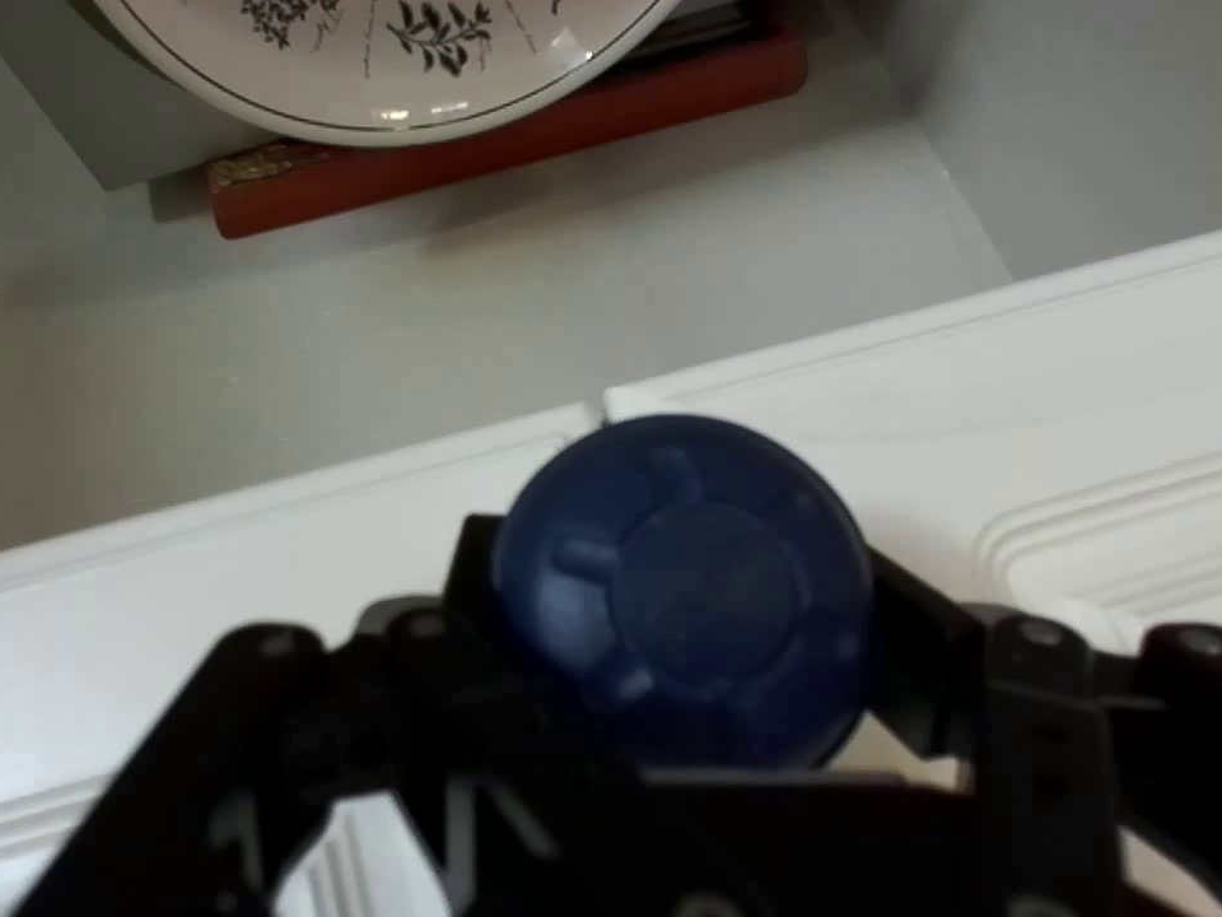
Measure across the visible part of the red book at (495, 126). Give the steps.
Actual size: about 43.5 cm
Opposite edges: (212, 201), (802, 47)
Size in the image = sqrt((802 - 212)^2 + (201 - 47)^2) = 610 px
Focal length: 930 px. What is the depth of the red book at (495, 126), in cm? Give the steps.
Distance = focal length * actual size / size in the image = 930 * 43.5 / 610 = 66.3 cm
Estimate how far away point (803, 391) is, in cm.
22.7
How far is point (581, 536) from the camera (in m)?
0.131
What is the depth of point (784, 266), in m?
0.638
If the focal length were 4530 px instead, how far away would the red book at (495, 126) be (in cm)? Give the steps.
Distance = focal length * actual size / size in the image = 4530 * 43.5 / 610 = 323.0 cm
